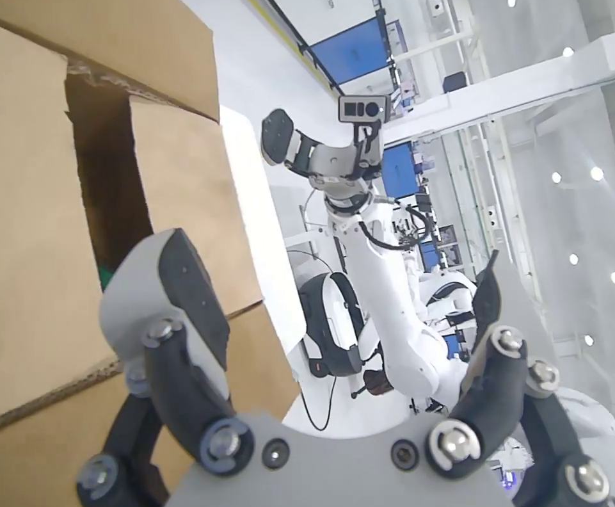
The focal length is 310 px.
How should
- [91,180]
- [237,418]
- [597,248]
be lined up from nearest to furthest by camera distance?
[237,418], [91,180], [597,248]

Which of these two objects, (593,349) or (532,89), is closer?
(532,89)

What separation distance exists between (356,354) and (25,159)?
6.918 feet

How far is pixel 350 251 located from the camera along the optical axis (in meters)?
0.46

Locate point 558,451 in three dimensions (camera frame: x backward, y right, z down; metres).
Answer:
(-0.060, 0.054, 0.044)

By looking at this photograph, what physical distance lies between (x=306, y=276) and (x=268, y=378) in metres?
2.12

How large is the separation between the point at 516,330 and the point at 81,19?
33.6 centimetres

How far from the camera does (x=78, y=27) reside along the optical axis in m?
0.22

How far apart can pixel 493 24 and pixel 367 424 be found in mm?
6430

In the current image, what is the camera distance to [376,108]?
372mm

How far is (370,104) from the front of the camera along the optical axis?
373 mm

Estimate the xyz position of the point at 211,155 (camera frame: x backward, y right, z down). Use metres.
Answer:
(-0.360, -0.111, -0.114)

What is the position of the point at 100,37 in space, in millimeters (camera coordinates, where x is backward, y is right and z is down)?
(-240, -166, -172)

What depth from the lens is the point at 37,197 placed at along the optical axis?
0.19 metres

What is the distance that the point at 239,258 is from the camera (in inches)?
14.61

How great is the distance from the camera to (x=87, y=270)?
0.21 m

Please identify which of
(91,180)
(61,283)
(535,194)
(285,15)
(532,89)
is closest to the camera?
(61,283)

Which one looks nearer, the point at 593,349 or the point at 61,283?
the point at 61,283

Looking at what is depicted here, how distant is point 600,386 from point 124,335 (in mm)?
7784

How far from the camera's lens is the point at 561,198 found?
16.521 ft

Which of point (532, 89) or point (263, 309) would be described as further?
point (532, 89)

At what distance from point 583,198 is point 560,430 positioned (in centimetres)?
659.6

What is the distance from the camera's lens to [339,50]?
372.9 centimetres
